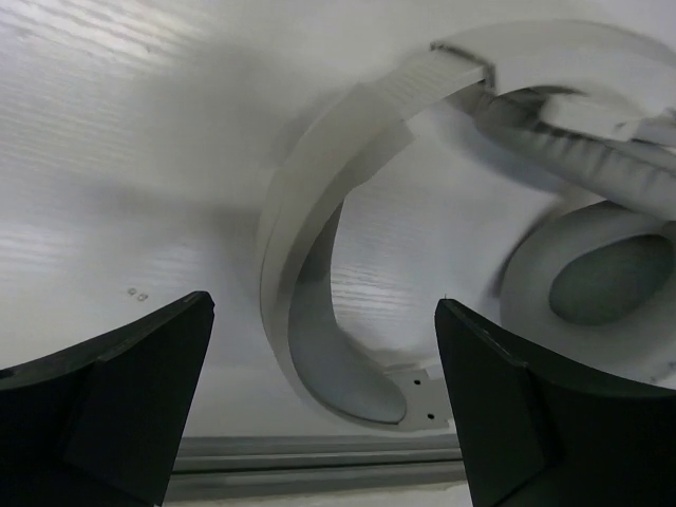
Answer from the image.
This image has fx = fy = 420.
Would the NumPy slice img[:, :img.shape[1] // 2] include the wide pale headband at (620, 73)? no
Suppose the wide pale headband at (620, 73) gets bumped leftward in the photo. Does that move it toward the centre? yes
Suppose two grippers wait at opposite side edges of the image. Which one, left or right, has the longer reach to the headphones at (578, 99)? left
Which side edge of the frame is the headphones at (578, 99) closest to: left or right? right
